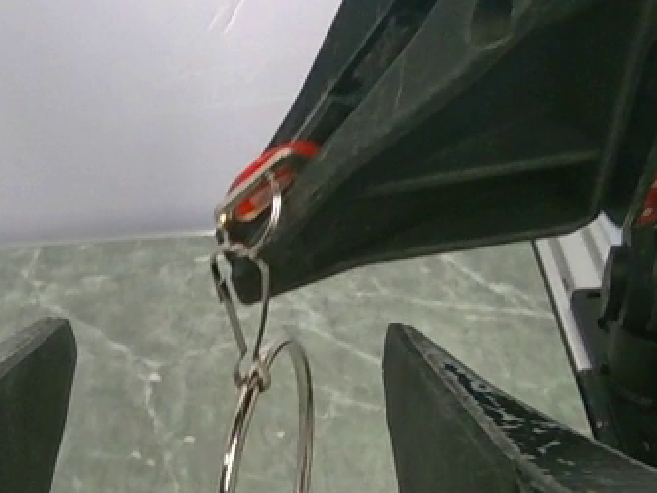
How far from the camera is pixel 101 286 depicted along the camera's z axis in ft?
2.345

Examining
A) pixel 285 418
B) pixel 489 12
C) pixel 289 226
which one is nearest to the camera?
pixel 489 12

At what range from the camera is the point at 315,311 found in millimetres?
658

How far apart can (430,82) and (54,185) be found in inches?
29.18

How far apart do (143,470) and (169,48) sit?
39.0cm

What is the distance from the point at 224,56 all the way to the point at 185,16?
51mm

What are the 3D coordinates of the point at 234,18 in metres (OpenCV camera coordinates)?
(-0.087, -0.207, 0.703)

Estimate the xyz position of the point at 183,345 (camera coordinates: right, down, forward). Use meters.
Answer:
(-0.122, 0.083, 0.640)

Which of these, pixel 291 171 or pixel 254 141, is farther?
pixel 254 141

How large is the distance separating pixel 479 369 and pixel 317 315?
14.1 cm

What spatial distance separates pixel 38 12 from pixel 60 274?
247 mm

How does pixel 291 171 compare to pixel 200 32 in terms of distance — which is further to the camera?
pixel 200 32

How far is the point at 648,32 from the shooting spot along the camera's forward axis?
130 millimetres

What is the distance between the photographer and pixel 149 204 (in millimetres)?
819

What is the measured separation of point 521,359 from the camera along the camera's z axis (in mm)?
593

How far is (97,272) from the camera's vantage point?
0.734 m

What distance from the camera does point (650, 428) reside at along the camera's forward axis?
0.518m

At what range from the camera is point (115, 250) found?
76.3cm

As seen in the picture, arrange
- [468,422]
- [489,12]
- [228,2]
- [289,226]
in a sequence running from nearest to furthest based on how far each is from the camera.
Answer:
[468,422] < [489,12] < [289,226] < [228,2]

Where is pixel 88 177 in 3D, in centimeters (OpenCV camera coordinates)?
(-25.4, -7.3, 80.0)

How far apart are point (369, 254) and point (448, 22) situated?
58 millimetres

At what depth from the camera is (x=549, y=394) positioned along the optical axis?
0.563 m

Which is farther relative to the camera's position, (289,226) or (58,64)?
(58,64)
